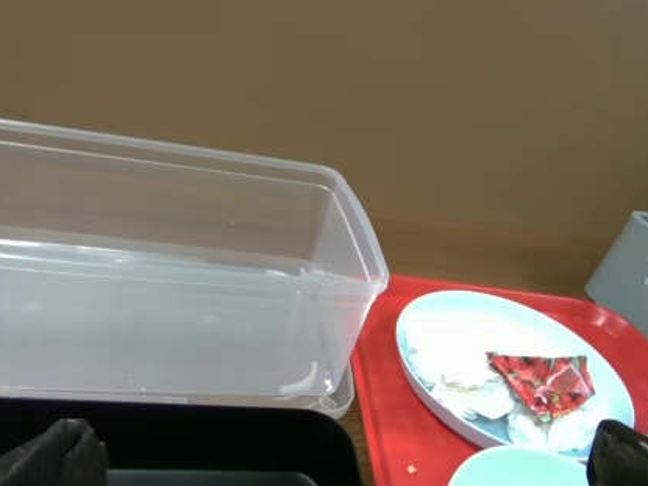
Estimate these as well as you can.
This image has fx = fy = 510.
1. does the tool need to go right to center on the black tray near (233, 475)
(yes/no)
No
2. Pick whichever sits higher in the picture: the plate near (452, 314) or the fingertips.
In the picture, the plate near (452, 314) appears higher than the fingertips.
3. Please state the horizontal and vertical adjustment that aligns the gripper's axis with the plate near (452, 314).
It's 9.3 cm right and 16.6 cm down in the gripper's frame.
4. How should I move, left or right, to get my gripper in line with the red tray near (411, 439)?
right
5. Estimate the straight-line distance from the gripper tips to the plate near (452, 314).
The gap is 37.0 cm.
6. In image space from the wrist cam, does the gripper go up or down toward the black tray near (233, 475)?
Needs to go down.
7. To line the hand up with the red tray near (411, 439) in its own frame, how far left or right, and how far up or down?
Move 4.1 cm right and 17.1 cm down.
